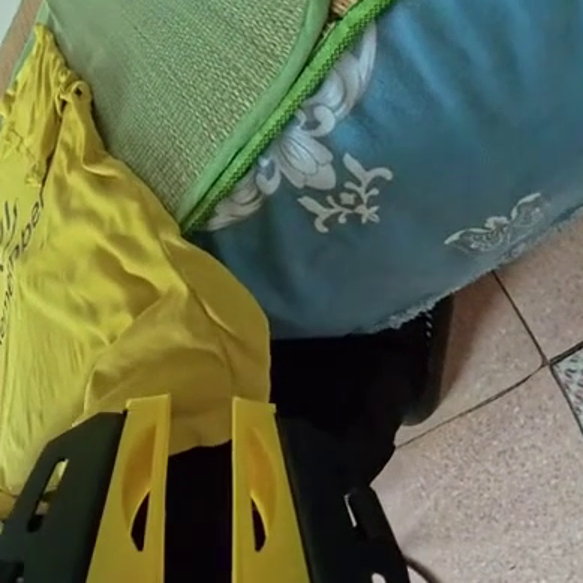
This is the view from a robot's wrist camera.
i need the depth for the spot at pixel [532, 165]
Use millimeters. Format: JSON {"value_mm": 290}
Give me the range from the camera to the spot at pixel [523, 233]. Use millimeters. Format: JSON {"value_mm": 384}
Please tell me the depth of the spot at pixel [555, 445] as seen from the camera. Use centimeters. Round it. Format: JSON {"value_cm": 61}
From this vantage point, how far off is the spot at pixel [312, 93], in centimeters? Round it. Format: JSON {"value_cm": 25}
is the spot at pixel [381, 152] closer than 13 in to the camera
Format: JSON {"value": true}
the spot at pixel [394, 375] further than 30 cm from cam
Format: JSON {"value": true}
